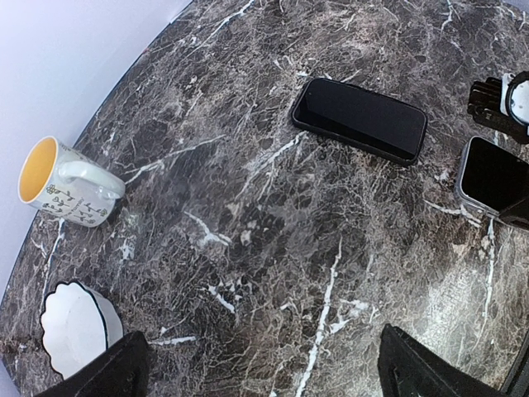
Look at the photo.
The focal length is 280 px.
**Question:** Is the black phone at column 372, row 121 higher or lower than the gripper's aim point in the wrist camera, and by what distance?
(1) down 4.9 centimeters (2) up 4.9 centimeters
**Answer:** 2

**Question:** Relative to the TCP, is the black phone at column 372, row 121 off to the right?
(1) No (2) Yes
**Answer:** 2

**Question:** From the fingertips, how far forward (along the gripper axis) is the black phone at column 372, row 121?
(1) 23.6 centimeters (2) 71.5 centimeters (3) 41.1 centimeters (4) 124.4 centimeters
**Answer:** 1

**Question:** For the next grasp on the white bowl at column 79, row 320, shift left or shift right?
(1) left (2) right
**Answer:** 1

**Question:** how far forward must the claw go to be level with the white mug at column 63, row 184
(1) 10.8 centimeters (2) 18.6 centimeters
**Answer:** 2

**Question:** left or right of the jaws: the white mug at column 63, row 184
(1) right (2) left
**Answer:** 2

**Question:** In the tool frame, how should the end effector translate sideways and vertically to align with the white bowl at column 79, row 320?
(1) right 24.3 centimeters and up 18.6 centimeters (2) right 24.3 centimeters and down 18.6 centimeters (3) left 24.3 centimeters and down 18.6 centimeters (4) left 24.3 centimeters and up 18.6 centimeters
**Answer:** 3

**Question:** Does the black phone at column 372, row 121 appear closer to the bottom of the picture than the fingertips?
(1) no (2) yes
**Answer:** 1

